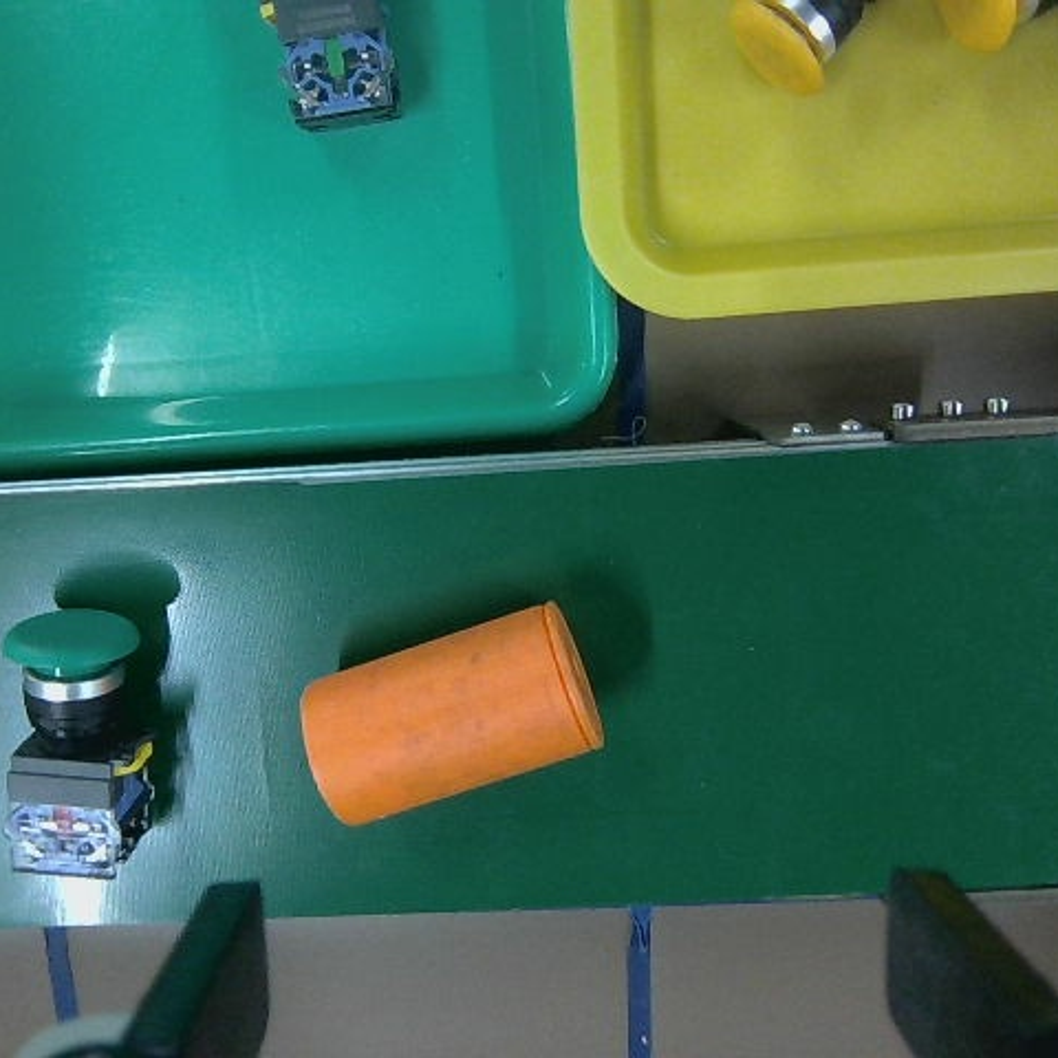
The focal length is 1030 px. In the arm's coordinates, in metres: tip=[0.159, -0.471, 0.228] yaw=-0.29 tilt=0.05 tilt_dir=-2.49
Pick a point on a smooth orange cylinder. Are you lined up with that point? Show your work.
Smooth orange cylinder: at (477, 706)
Going straight down, the gripper lands at: (551, 663)
Offset right in the image: about -0.022 m
Offset up in the image: about -0.012 m
Image right, in the arm's axes = (cos(yaw), sin(yaw)) = (cos(-0.29), sin(-0.29)) = (0.958, -0.286)
Image up, in the arm's axes = (-sin(yaw), cos(yaw)) = (0.286, 0.958)
Move = offset right * image right + offset up * image up = -0.022 * (0.958, -0.286) + (-0.012) * (0.286, 0.958) = (-0.025, -0.005) m
Target = tip + move = (0.159, -0.471) + (-0.025, -0.005) = (0.134, -0.476) m
Length of the move = sqrt((-0.025)^2 + (-0.005)^2) = 0.025 m
Lined up (within 0.02 m)? 0.025 >= 0.02, so no
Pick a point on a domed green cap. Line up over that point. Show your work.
Domed green cap: at (65, 644)
Going straight down, the gripper lands at: (551, 663)
Offset right in the image: about -0.147 m
Offset up in the image: about 0.003 m
Image right, in the arm's axes = (cos(yaw), sin(yaw)) = (cos(-0.29), sin(-0.29)) = (0.958, -0.286)
Image up, in the arm's axes = (-sin(yaw), cos(yaw)) = (0.286, 0.958)
Move = offset right * image right + offset up * image up = -0.147 * (0.958, -0.286) + 0.003 * (0.286, 0.958) = (-0.140, 0.045) m
Target = tip + move = (0.159, -0.471) + (-0.140, 0.045) = (0.019, -0.426) m
Length of the move = sqrt((-0.140)^2 + 0.045^2) = 0.147 m
Lined up already (within 0.02 m)? 0.147 >= 0.02, so no
